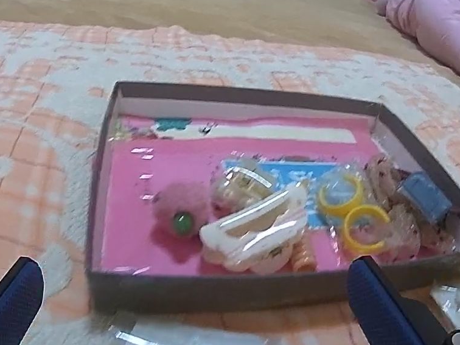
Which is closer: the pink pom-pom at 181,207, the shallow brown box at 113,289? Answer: The shallow brown box.
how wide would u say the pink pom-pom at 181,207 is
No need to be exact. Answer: 4 cm.
